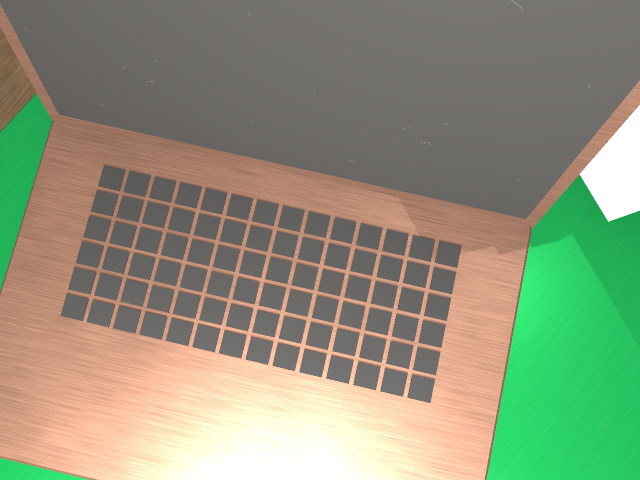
1. the depth at the laptop seen at column 289, row 227?
A) 41.5 cm
B) 13.7 cm
C) 19.8 cm
D) 28.7 cm
A)
2. In this image, which is closer: the spot at pixel column 9, row 72 or the spot at pixel column 342, row 302?
A) the spot at pixel column 342, row 302
B) the spot at pixel column 9, row 72
A)
3. What is the distance between the camera and the spot at pixel column 177, row 287?
A) 41.1 cm
B) 24.8 cm
A)
